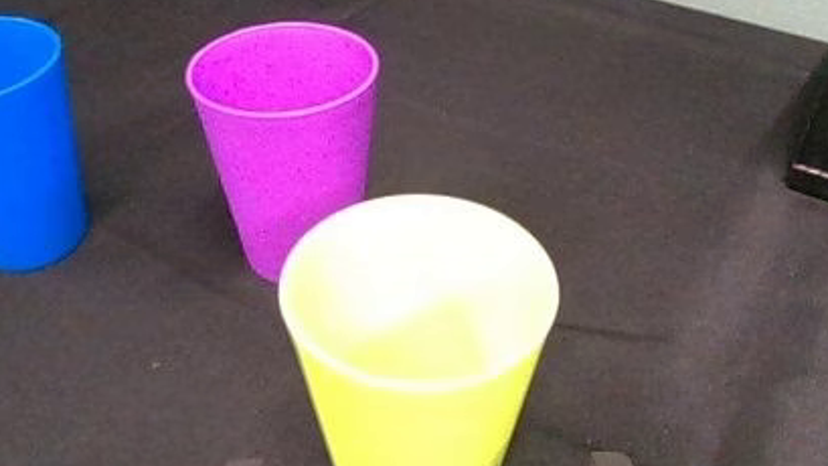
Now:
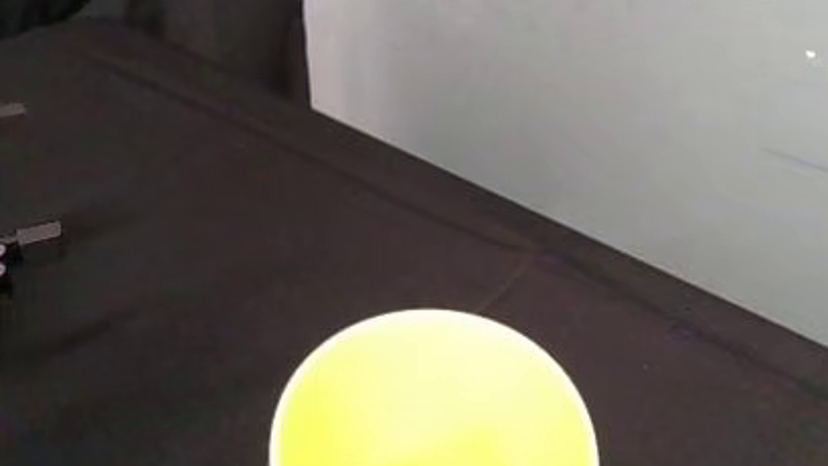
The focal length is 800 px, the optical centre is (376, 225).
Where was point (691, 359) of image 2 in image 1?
[557, 16]
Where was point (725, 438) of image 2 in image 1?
[586, 56]
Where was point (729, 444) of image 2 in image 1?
[589, 59]
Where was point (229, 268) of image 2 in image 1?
out of view
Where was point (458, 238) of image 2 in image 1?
out of view
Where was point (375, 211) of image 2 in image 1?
out of view
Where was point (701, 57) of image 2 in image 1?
out of view
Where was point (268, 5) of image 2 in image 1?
out of view
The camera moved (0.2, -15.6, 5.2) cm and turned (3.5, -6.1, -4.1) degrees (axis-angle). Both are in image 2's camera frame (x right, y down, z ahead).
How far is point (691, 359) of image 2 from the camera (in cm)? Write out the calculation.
In image 1: (557, 16)
Lens distortion: small
Without the rotation = (557, 16) rotated by (-3.5, 6.1, 4.1) degrees = (659, 78)
Disparity in y = 78 - 359 = -281 px
Pixels from centre = 78 - 225 = -147 px
Depth = (focal length * move down - pixels from centre * move ahead) / disparity = (800 * (-15.6) - (-147) * 5.2) / (-281) = (-12480 - (-764.4)) / (-281) = -11715.6 / (-281) = 41.7 cm
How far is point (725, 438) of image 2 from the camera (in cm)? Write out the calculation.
In image 1: (586, 56)
Lens distortion: small
Without the rotation = (586, 56) rotated by (-3.5, 6.1, 4.1) degrees = (687, 120)
Disparity in y = 120 - 438 = -318 px
Pixels from centre = 120 - 225 = -105 px
Depth = (focal length * move down - pixels from centre * move ahead) / disparity = (800 * (-15.6) - (-105) * 5.2) / (-318) = (-12480 - (-546)) / (-318) = -11934 / (-318) = 37.5 cm
